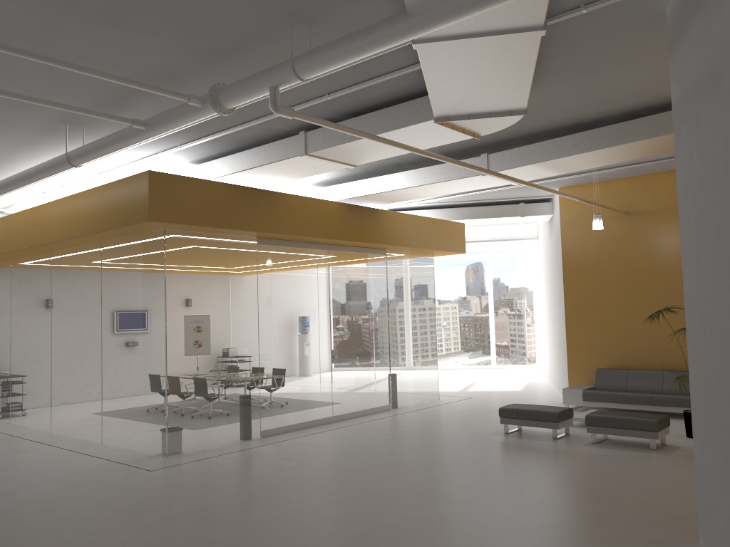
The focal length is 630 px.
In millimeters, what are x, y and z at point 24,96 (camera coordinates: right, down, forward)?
(-3170, -1650, 5887)

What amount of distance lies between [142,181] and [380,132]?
340cm

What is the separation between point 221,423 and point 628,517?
238 inches

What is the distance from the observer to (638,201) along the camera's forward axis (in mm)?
12310

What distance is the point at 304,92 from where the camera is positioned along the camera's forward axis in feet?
23.7

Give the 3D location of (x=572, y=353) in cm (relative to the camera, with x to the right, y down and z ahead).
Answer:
(430, 166, 1307)

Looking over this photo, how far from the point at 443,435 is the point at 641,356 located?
15.5ft

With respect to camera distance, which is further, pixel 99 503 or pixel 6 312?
pixel 6 312

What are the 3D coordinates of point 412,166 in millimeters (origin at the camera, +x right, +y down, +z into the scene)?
(824, -1864, 10985)

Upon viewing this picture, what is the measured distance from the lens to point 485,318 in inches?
843

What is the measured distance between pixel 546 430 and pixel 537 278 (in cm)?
1003

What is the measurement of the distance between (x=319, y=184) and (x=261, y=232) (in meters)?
2.71

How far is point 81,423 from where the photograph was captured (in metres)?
10.6

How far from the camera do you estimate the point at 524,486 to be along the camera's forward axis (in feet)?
22.9

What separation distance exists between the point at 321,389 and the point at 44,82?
22.3 feet

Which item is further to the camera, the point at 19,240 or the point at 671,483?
the point at 19,240

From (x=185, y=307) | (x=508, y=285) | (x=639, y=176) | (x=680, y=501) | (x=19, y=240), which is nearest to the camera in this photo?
(x=680, y=501)

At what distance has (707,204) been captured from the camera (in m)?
4.66

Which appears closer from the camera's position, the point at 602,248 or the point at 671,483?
the point at 671,483

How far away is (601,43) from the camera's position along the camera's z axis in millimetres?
6108

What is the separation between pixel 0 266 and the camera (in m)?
13.2

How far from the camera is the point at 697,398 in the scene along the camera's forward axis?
507 centimetres

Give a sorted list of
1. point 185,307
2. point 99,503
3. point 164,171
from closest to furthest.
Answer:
point 99,503, point 185,307, point 164,171
